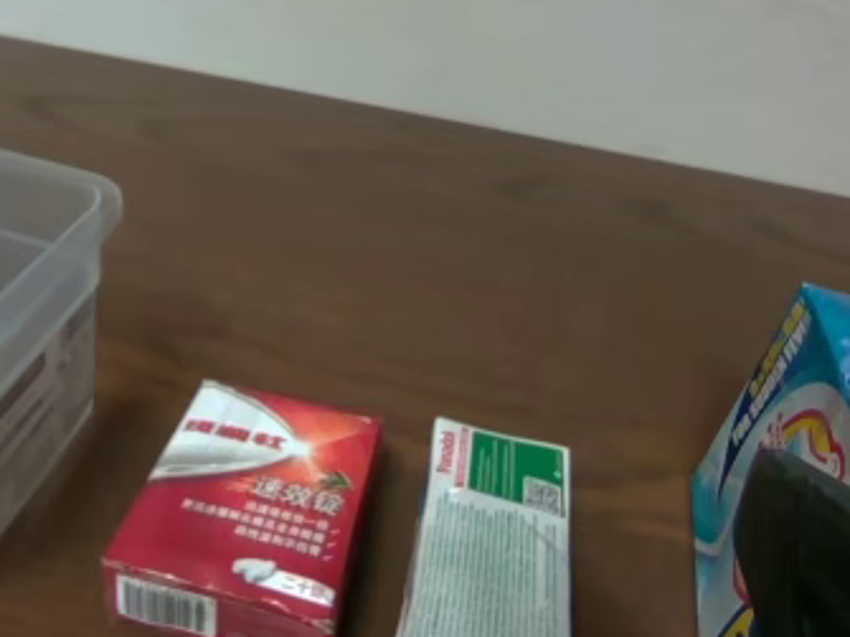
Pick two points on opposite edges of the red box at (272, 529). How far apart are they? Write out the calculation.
True size ≈ 6.9 cm
Endpoints: (137, 497), (352, 548)
Size in the image = √((352 - 137)² + (548 - 497)²) = 221 px
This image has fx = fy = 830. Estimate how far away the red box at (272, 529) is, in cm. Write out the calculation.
Depth = focal length × true size / size in the image = 830 × 6.9 / 221 = 25.9 cm
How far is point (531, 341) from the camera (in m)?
0.401
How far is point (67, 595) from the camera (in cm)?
26.3
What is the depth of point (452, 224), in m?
0.487
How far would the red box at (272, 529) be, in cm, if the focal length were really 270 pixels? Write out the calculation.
Depth = focal length × true size / size in the image = 270 × 6.9 / 221 = 8.4 cm
